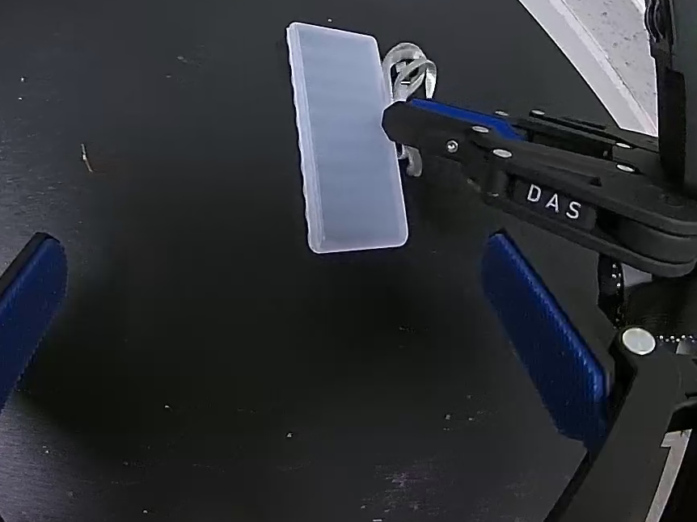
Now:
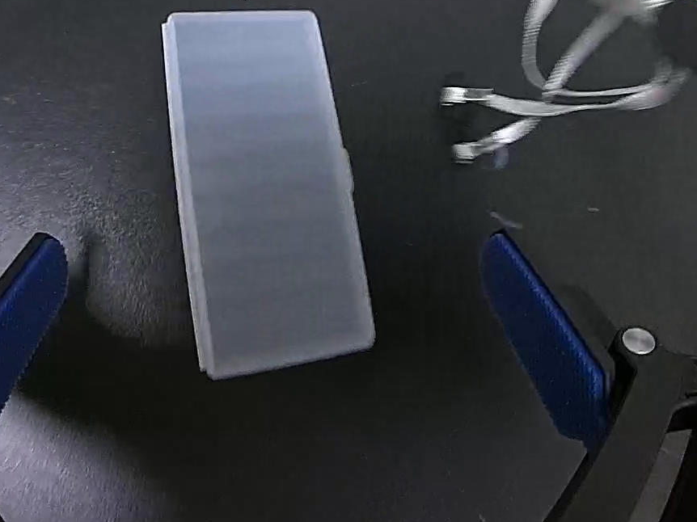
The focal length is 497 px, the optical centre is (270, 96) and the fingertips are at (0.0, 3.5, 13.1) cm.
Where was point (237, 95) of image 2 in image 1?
[336, 87]
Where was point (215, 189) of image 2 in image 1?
[328, 161]
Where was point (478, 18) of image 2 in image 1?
[463, 68]
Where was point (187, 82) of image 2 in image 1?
[307, 73]
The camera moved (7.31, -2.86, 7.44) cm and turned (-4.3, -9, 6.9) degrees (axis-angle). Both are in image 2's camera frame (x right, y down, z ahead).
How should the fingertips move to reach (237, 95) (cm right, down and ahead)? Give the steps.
Same point in image 1: (336, 87)
Lens distortion: small
With the camera's turn undone = (336, 87) rotated by (4.3, 9, -6.9) degrees = (414, 36)
Parallax in x = 414 − 237 = 177 px
Pixels from centre = 414 − 270 = 144 px
Depth = (focal length × move right − pixels from centre × move ahead) / parallax = (497 × 7.31 − 144 × 7.44) / 177 = (3633.07 − 1071.36) / 177 = 2561.71 / 177 = 14.5 cm
Right of the camera = (x − centre x) × depth / focal length = (237 − 270) × 14.5 / 497 = -1.0 cm
Down from the camera = (y − centre y) × depth / focal length = (95 − 96) × 14.5 / 497 = 0.0 cm
From the fingertips = (right, down, depth) − fingertips = (-1.0, 0.0, 14.5) − (0.0, 3.5, 13.1) = (-1.0, -3.5, 1.4) cm
Would closing now pinch that exact spot? no
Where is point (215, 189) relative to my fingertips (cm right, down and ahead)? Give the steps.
Same point in image 1: (328, 161)
Lens distortion: small
With the camera's turn undone = (328, 161) rotated by (4.3, 9, -6.9) degrees = (414, 112)
Parallax in x = 414 − 215 = 199 px
Pixels from centre = 414 − 270 = 144 px
Depth = (focal length × move right − pixels from centre × move ahead) / parallax = (497 × 7.31 − 144 × 7.44) / 199 = (3633.07 − 1071.36) / 199 = 2561.71 / 199 = 12.9 cm
Right of the camera = (x − centre x) × depth / focal length = (215 − 270) × 12.9 / 497 = -1.4 cm
Down from the camera = (y − centre y) × depth / focal length = (189 − 96) × 12.9 / 497 = 2.4 cm
From the fingertips = (right, down, depth) − fingertips = (-1.4, 2.4, 12.9) − (0.0, 3.5, 13.1) = (-1.4, -1.1, -0.2) cm
Would closing now pinch that exact spot? maybe
